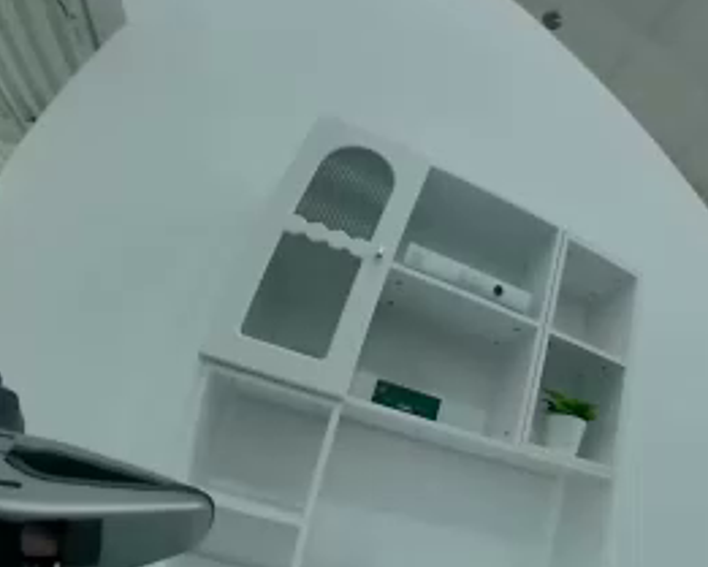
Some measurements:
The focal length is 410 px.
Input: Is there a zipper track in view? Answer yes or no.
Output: no
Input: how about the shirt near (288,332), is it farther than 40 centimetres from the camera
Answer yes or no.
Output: not in this picture
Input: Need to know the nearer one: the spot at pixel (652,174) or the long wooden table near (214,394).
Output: not in view
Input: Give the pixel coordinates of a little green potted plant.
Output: (568,419)
